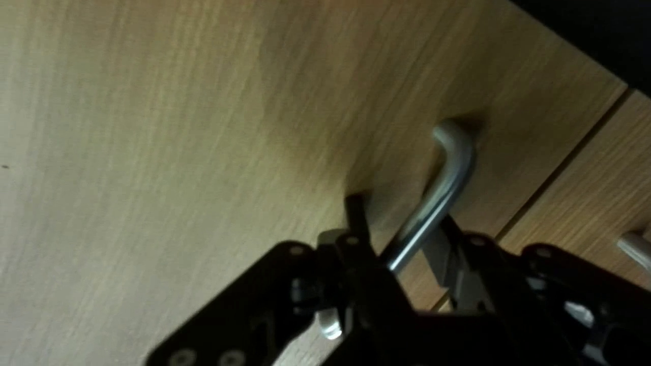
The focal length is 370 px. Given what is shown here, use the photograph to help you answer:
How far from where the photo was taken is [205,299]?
0.601 ft

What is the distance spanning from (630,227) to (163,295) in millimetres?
218

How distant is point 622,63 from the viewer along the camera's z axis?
13.8 cm

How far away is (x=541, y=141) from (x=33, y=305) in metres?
0.244

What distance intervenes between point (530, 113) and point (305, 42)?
0.295 ft

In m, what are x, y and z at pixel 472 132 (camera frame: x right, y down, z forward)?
(0.057, -0.020, 0.147)

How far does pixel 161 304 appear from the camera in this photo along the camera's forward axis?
184 mm

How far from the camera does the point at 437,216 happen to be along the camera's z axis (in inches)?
5.55

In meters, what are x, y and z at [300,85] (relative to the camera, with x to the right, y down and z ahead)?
(-0.010, -0.037, 0.138)

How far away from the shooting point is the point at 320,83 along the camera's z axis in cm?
13.8

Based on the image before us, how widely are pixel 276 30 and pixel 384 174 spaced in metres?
0.069

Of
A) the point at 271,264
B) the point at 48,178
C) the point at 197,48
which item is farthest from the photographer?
the point at 48,178

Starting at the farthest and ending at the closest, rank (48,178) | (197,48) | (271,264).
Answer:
(48,178) → (197,48) → (271,264)

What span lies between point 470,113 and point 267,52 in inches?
3.13

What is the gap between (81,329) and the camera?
19.1cm

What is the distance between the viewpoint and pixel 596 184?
157mm

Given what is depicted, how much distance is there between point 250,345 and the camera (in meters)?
0.083

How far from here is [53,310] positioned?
184mm

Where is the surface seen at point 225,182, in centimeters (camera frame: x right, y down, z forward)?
(-4.2, -0.1, 15.5)

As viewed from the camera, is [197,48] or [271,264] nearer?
[271,264]

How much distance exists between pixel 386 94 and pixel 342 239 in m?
0.057

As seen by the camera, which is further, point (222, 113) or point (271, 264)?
point (222, 113)
